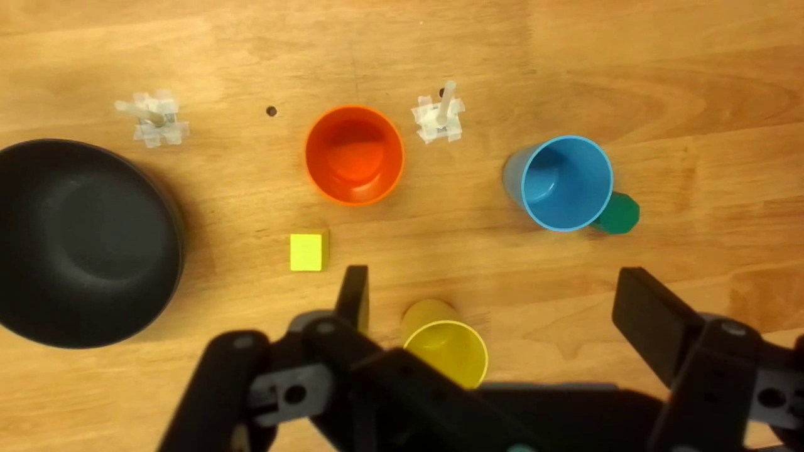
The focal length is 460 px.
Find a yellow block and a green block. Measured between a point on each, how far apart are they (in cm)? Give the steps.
Yellow block: pixel (307, 252), depth ≈ 42.1 cm
Green block: pixel (619, 215), depth ≈ 43.3 cm
Offset across the image ≈ 29.2 cm
Depth offset = 43.3 − 42.1 = 1.2 cm
Straight-line distance = √(offset across the image² + depth offset²) = √(29.2² + 1.2²) = 29.2 cm
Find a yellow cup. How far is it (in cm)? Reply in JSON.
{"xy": [448, 351], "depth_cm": 46.1}
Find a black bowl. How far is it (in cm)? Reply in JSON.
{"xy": [94, 238], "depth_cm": 42.4}
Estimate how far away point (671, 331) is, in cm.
12.8
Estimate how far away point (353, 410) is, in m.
0.098
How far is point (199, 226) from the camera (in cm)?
43.6
